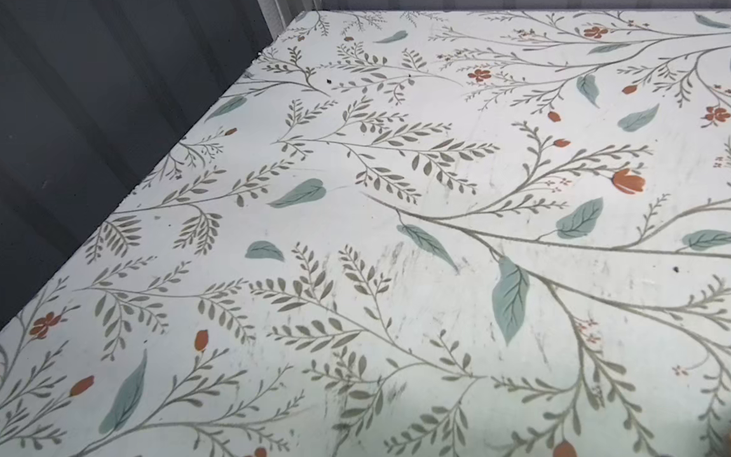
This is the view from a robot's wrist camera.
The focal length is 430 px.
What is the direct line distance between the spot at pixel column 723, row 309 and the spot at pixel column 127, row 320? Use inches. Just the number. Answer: 10.2
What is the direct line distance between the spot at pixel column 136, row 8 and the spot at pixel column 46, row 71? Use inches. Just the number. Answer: 2.9
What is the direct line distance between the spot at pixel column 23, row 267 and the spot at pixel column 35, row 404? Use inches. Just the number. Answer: 4.1
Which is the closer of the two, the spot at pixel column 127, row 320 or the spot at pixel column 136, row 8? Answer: spot at pixel column 127, row 320
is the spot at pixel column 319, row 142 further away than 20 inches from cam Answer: no
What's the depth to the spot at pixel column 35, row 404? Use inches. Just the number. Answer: 8.0
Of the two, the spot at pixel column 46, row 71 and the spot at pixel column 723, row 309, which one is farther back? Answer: spot at pixel column 46, row 71
